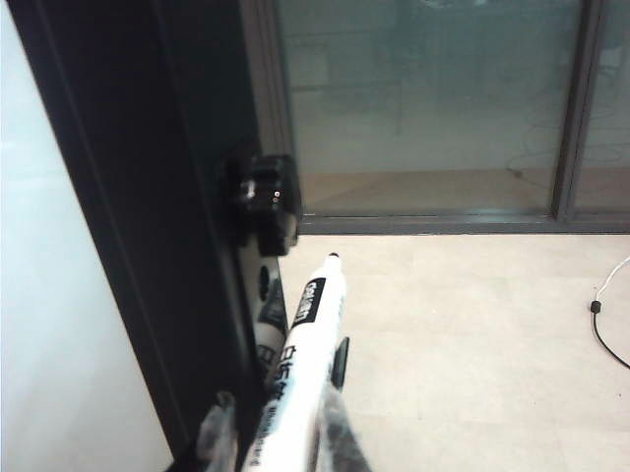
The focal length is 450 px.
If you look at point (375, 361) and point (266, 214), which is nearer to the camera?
point (266, 214)

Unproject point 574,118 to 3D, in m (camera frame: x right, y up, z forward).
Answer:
(0.865, 0.396, 1.534)

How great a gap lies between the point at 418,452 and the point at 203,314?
38.64 inches

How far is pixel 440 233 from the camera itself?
176.1 centimetres

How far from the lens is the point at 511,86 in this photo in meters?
1.523

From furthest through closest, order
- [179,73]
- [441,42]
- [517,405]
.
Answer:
1. [441,42]
2. [517,405]
3. [179,73]

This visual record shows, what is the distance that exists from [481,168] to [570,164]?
0.300 meters

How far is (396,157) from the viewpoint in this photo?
167.5 centimetres

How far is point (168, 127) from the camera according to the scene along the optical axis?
0.258 ft

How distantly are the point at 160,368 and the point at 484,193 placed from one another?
173.9 cm

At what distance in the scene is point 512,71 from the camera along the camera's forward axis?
1500 millimetres

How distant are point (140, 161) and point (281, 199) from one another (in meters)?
0.029

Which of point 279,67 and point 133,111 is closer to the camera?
point 133,111

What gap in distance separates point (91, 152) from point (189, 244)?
0.080 ft

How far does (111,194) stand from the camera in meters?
0.087

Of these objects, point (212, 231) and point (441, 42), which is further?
point (441, 42)

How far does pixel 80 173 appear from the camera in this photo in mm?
88

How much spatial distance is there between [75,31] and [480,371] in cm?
120.4

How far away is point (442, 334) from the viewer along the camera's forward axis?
1254 mm

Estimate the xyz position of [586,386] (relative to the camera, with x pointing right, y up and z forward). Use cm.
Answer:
(62.7, -36.0, 106.2)

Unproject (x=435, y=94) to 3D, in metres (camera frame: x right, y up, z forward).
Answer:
(0.398, 0.485, 1.555)

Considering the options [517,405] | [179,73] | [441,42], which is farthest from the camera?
[441,42]

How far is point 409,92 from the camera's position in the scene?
155.9 cm
